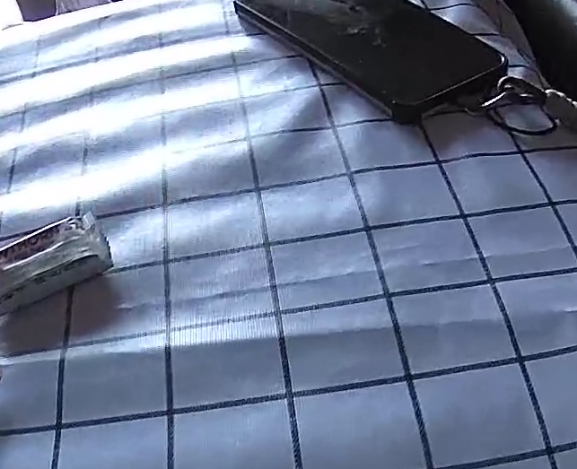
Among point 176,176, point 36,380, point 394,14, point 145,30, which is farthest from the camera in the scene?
point 145,30

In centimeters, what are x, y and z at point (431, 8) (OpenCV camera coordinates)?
(9.2, -14.2, 39.7)

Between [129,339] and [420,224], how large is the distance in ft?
0.411

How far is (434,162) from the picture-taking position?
0.980 ft

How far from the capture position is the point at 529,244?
260 millimetres

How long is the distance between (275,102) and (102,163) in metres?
0.093

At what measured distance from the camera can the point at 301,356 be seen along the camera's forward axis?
233 mm

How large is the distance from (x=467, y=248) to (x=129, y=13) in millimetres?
294

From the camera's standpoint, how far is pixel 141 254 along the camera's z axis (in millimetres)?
277

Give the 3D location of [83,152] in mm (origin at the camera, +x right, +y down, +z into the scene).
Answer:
(-104, -44, 334)

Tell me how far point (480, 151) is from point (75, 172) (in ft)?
0.639

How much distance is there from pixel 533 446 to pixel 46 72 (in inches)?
13.73

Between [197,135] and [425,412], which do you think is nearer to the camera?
[425,412]

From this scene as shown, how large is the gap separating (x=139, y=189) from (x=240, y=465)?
0.492 feet

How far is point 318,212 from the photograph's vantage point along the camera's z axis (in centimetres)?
28.3

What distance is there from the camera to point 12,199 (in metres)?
0.315

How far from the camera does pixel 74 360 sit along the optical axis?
0.239 m

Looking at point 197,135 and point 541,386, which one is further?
point 197,135

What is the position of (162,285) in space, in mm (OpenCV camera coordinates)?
(-50, 20, 263)

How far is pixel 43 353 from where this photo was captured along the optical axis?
244mm

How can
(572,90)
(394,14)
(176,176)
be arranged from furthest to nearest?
(572,90)
(394,14)
(176,176)

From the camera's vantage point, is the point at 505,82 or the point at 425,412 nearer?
the point at 425,412

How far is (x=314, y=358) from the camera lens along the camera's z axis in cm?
23.2
